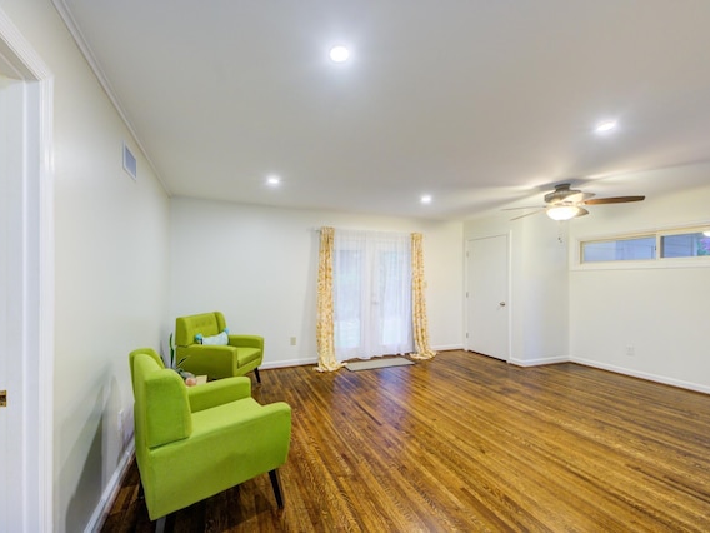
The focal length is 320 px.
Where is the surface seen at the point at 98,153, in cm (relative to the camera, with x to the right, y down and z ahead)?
(-140, -62, 175)

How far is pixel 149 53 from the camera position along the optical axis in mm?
1543

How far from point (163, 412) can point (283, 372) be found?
3.18 metres

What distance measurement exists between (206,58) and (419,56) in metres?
1.03

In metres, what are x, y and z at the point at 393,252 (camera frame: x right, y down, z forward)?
(0.65, -0.24, 5.43)

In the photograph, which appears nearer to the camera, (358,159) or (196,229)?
(358,159)

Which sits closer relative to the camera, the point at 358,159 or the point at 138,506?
the point at 138,506

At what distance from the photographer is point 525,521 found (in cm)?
182

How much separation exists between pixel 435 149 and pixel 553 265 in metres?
3.67

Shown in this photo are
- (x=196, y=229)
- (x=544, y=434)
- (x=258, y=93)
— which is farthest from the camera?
(x=196, y=229)

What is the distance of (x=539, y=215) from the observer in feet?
16.4

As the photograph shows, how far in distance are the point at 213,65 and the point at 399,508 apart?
8.76 ft

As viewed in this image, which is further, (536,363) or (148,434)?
(536,363)

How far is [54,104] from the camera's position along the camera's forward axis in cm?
127

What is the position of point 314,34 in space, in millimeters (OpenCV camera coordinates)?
(-176, -1011, 1398)

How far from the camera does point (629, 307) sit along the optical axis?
4448mm

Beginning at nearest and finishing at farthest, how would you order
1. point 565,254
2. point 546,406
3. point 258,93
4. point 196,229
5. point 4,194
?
point 4,194 < point 258,93 < point 546,406 < point 196,229 < point 565,254

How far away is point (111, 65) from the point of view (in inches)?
65.1

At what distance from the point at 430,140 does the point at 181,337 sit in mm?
3277

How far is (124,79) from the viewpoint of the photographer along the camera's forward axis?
1.77m

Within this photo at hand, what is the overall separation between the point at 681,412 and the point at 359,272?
405 centimetres

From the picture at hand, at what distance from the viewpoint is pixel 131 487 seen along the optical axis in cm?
211

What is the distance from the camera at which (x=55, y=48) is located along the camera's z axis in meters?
1.28
